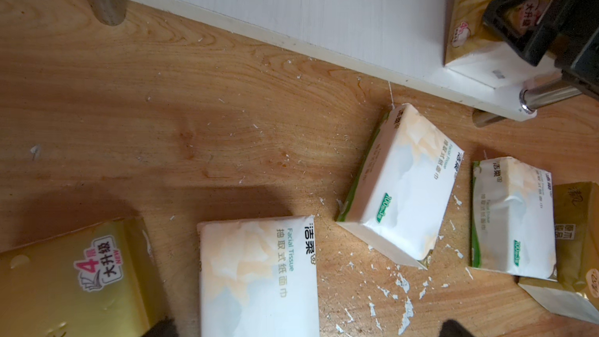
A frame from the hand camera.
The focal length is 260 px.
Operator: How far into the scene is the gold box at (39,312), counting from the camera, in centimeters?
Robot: 13.0 centimeters
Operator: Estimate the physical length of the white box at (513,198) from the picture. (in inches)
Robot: 5.1 inches
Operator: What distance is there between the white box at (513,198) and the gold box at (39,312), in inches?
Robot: 16.6 inches
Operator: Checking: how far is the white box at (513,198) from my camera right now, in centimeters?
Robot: 31.0 centimeters
